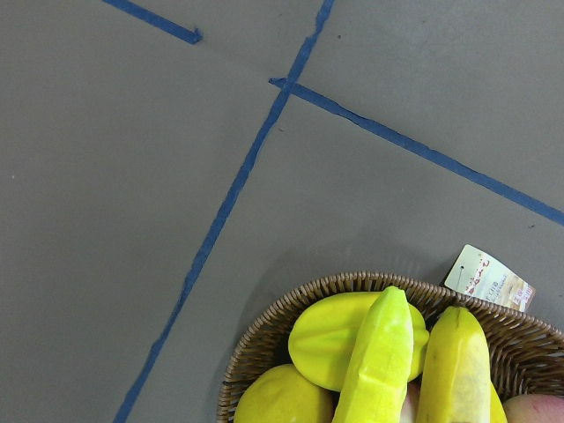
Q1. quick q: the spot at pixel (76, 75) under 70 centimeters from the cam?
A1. Yes.

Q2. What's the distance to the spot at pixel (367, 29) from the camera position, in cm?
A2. About 35.4 centimeters.

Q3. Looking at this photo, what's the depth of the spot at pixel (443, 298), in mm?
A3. About 311 millimeters.

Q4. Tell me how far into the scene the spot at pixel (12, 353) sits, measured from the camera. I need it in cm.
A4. About 36.3 centimeters.

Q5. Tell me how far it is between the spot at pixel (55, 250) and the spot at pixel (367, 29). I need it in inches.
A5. About 13.3 inches.

